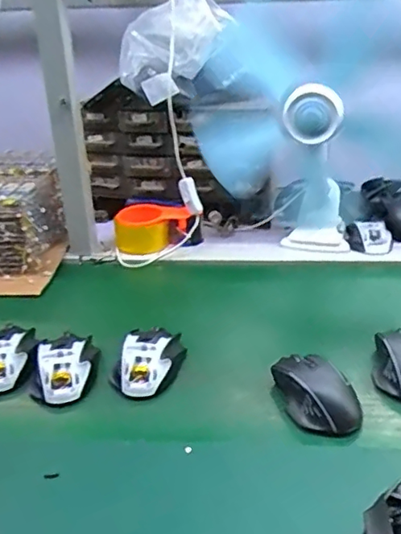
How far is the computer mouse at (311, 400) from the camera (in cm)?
60.7
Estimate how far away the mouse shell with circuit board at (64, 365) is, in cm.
66.0
